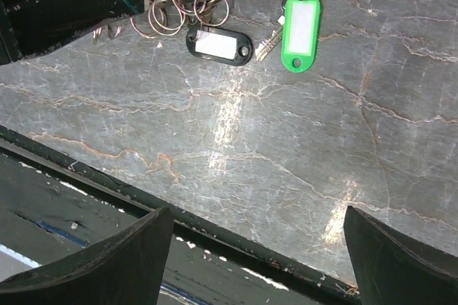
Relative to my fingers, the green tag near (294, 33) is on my right.
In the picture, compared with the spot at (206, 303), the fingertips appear higher.
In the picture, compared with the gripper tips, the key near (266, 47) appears higher.
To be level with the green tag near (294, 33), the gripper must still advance 4.8 inches.
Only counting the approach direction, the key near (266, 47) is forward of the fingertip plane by 4.9 inches.
